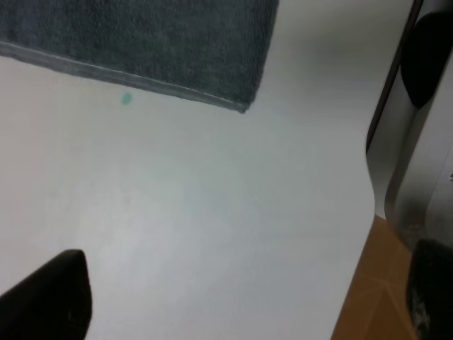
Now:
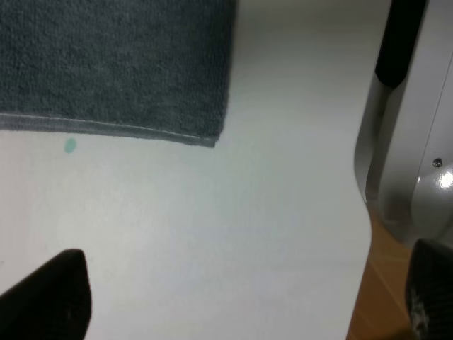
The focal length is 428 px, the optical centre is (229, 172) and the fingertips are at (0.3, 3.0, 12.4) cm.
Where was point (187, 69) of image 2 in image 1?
[230, 43]
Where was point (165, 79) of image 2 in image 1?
[211, 50]
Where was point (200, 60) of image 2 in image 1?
[242, 37]
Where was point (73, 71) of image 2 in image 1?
[139, 35]
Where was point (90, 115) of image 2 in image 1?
[146, 73]
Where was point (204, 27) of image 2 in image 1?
[249, 10]
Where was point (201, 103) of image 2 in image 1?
[239, 73]
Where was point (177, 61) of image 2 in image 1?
[223, 36]
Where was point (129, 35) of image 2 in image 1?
[187, 10]
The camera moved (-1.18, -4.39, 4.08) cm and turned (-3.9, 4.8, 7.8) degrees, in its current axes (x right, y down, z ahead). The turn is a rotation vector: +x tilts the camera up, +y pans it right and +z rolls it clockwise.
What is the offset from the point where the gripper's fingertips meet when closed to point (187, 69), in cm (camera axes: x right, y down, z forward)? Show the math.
Match in image 1: (230, 43)
Lens distortion: small
Corrected for the turn = (230, 43) rotated by (3.9, -4.8, -7.8) degrees = (174, 13)
Parallax in y = 13 − 69 = -56 px
Pixels from centre = 13 − 172 = -159 px
Depth = (focal length × move down − pixels from centre × move ahead) ÷ parallax = (428 × (-4.39) − (-159) × 4.08) ÷ (-56) = (-1878.92 − (-648.72)) ÷ (-56) = -1230.2 ÷ (-56) = 22.0 cm
Right of the camera = (x − centre x) × depth ÷ focal length = (187 − 229) × 22.0 ÷ 428 = -2.2 cm
Down from the camera = (y − centre y) × depth ÷ focal length = (69 − 172) × 22.0 ÷ 428 = -5.3 cm
From the fingertips = (right, down, depth) − fingertips = (-2.2, -5.3, 22.0) − (0.3, 3.0, 12.4) = (-2.5, -8.3, 9.6) cm
Between the fingers? no
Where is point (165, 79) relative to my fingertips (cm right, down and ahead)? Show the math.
Match in image 1: (211, 50)
Lens distortion: small
Corrected for the turn = (211, 50) rotated by (3.9, -4.8, -7.8) degrees = (155, 23)
Parallax in y = 23 − 79 = -56 px
Pixels from centre = 23 − 172 = -149 px
Depth = (focal length × move down − pixels from centre × move ahead) ÷ parallax = (428 × (-4.39) − (-149) × 4.08) ÷ (-56) = (-1878.92 − (-607.92)) ÷ (-56) = -1271 ÷ (-56) = 22.7 cm
Right of the camera = (x − centre x) × depth ÷ focal length = (165 − 229) × 22.7 ÷ 428 = -3.4 cm
Down from the camera = (y − centre y) × depth ÷ focal length = (79 − 172) × 22.7 ÷ 428 = -4.9 cm
From the fingertips = (right, down, depth) − fingertips = (-3.4, -4.9, 22.7) − (0.3, 3.0, 12.4) = (-3.7, -7.9, 10.3) cm
Between the fingers? no
